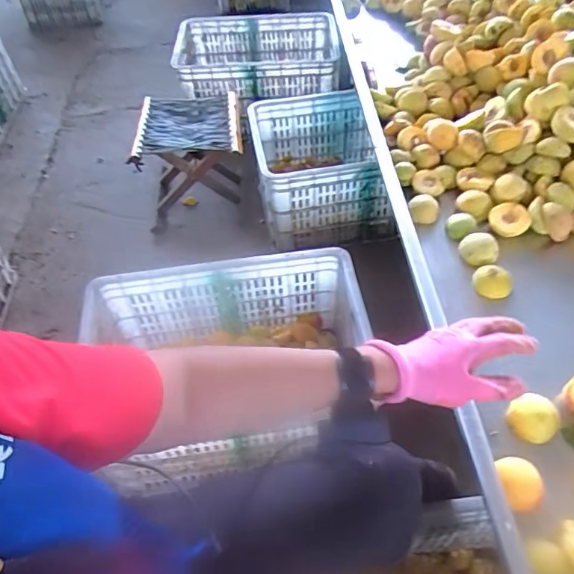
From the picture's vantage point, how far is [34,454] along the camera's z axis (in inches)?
10.42

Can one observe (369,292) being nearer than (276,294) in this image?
No

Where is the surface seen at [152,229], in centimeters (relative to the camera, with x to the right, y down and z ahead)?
(-40.6, -17.2, 151.1)

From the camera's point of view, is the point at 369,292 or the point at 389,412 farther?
the point at 369,292

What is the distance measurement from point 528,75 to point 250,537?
1043 mm

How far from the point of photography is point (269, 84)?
1637mm

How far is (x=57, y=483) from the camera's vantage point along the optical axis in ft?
0.907

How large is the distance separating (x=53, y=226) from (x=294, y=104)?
2.696 ft

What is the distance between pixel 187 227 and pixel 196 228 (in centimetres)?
3.0

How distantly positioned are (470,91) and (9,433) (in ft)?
3.736

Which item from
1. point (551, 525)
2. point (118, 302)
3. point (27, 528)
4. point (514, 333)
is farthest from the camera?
point (118, 302)

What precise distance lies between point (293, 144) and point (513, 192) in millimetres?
817

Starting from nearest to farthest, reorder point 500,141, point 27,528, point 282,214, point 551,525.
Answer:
1. point 27,528
2. point 551,525
3. point 500,141
4. point 282,214

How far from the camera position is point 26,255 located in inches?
56.84

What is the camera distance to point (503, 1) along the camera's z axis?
1251 millimetres

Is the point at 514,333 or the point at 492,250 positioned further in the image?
the point at 492,250

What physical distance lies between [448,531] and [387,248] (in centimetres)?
74.4

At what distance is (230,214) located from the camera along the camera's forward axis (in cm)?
161.4

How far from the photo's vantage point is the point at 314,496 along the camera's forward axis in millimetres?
536

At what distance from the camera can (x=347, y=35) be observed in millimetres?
1575

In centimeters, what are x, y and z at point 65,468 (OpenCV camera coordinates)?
(-12.6, 10.4, 28.6)

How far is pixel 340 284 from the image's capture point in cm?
103.7

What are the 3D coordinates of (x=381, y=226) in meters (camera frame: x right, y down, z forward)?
(0.263, -0.167, 1.397)
